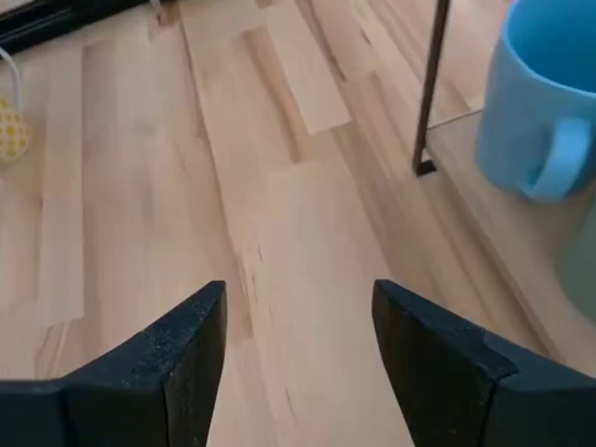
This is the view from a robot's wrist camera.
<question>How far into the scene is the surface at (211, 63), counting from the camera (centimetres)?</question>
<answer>44.4 centimetres or so.</answer>
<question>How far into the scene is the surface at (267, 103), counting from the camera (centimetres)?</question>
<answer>40.3 centimetres or so.</answer>
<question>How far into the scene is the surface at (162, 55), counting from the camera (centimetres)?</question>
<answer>46.5 centimetres or so.</answer>
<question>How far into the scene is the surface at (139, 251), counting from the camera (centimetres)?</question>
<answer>34.5 centimetres or so.</answer>
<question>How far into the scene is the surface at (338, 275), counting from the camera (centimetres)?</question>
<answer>30.9 centimetres or so.</answer>
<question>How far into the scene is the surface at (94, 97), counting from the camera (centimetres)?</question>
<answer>45.0 centimetres or so.</answer>
